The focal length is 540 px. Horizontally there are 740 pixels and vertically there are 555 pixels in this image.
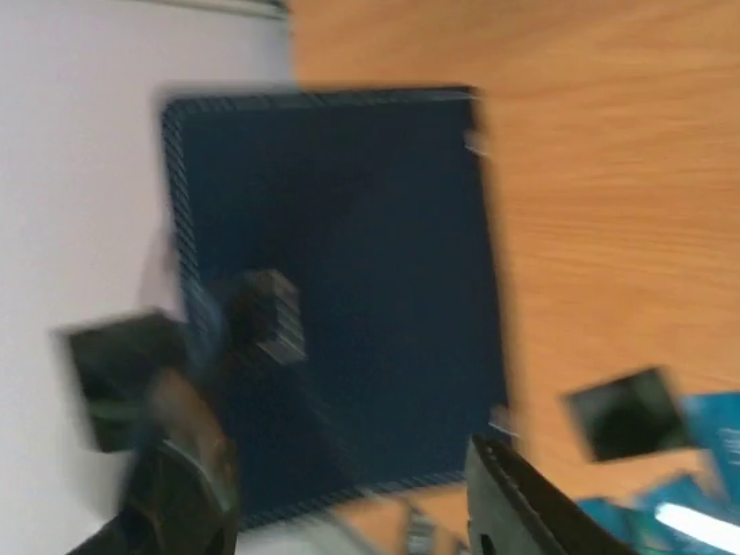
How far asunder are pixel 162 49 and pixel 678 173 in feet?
1.950

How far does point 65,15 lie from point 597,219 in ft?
1.982

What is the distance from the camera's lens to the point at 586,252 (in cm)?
38.0

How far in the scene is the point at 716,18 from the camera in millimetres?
297

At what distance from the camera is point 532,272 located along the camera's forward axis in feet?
1.382

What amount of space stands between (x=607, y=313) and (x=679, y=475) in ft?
0.365

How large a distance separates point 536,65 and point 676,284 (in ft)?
0.596

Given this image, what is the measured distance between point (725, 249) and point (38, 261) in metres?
0.651

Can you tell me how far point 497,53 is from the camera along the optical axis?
41.8cm

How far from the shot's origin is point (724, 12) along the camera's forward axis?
29.4 cm

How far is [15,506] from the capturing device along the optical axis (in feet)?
2.000

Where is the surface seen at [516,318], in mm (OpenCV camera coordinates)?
(119, 34, 443)

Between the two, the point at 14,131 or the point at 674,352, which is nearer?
the point at 674,352

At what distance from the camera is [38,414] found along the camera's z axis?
2.013 feet

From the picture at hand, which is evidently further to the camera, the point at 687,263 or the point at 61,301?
the point at 61,301

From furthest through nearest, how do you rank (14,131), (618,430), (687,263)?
1. (14,131)
2. (618,430)
3. (687,263)

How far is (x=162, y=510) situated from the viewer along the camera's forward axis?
66 mm

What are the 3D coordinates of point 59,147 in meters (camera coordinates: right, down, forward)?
(-0.358, -0.150, 0.597)

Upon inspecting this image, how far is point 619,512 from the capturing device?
1.271 feet

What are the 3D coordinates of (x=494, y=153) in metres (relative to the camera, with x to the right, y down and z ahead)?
(0.100, -0.101, 0.436)

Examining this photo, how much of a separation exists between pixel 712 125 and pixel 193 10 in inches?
24.06

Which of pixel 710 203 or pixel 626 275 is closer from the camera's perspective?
pixel 710 203

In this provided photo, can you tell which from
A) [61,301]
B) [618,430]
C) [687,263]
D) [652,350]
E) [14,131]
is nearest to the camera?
[687,263]
